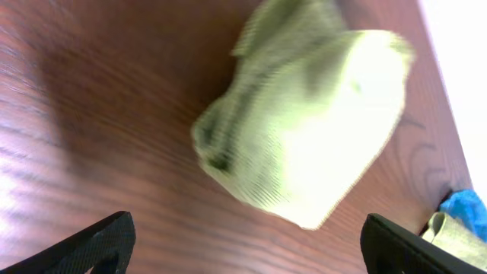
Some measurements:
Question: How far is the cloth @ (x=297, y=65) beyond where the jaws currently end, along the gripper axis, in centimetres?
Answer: about 6.6 cm

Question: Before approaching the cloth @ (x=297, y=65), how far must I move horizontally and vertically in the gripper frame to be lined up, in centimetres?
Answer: right: 2.9 cm, then up: 4.8 cm

